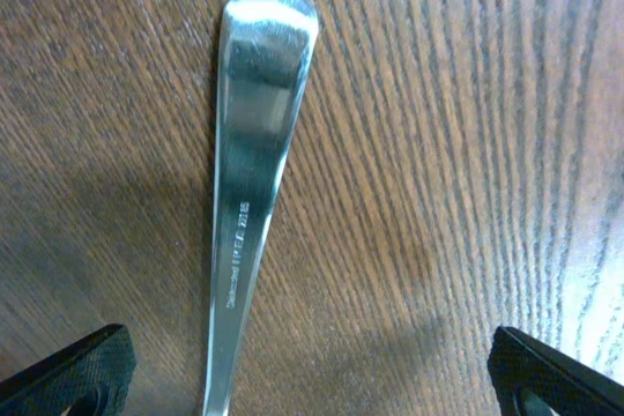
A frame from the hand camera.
Fingertips to the thin metal utensil at x=269, y=28, what's the distance (cm)?
7.4
